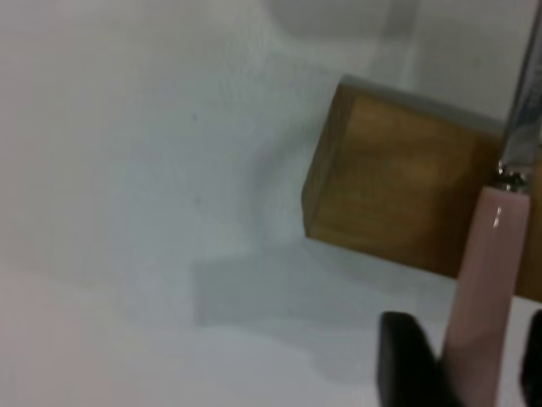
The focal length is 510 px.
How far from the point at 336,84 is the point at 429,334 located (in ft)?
0.259

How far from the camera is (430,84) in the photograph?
0.436 ft

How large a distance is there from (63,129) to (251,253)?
61 mm

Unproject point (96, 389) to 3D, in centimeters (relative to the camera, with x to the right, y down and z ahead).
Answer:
(-5.3, 5.7, 16.4)

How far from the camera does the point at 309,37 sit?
0.130 metres

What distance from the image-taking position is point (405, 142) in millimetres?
107

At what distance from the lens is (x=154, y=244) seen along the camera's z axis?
148 millimetres

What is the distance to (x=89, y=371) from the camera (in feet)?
0.531

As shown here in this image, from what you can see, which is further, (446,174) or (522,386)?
(522,386)

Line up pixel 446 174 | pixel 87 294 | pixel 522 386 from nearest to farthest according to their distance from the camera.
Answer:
pixel 446 174 → pixel 522 386 → pixel 87 294

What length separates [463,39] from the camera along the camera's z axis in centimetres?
12.9

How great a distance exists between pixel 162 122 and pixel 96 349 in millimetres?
74

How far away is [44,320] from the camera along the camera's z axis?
6.18 inches

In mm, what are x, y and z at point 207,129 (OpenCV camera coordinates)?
(-16, -21, 138)

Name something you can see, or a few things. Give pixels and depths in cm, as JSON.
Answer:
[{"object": "pink spoon", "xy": [486, 280], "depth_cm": 9.3}, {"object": "wooden blocks", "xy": [397, 195], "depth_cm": 10.3}]

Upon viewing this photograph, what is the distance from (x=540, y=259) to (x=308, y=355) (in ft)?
0.241

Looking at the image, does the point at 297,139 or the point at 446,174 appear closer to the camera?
the point at 446,174

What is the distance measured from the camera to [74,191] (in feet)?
0.473
